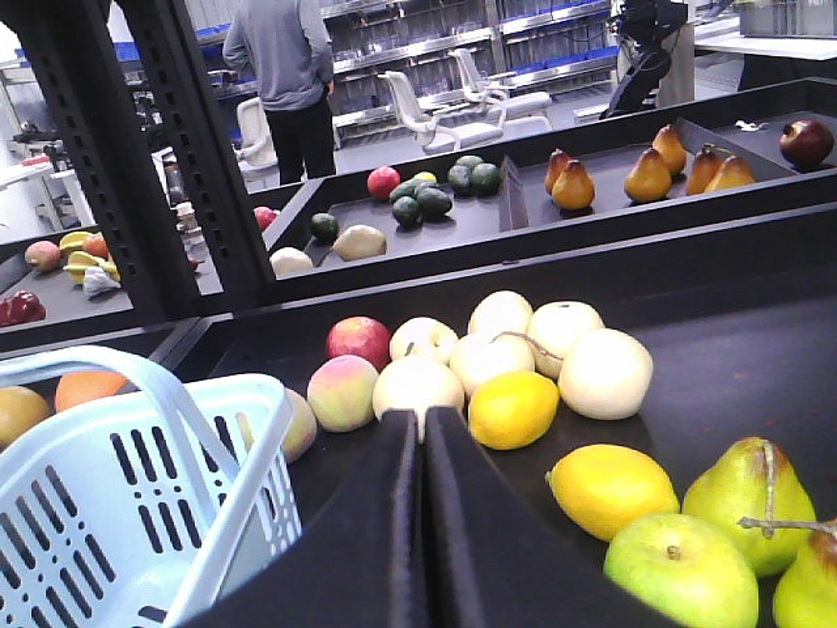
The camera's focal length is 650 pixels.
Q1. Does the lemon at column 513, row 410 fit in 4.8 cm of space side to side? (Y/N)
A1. N

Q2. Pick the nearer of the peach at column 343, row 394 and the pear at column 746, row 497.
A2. the pear

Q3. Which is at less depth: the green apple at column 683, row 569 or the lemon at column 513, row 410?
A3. the green apple

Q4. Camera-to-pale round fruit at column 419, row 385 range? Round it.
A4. about 59 cm

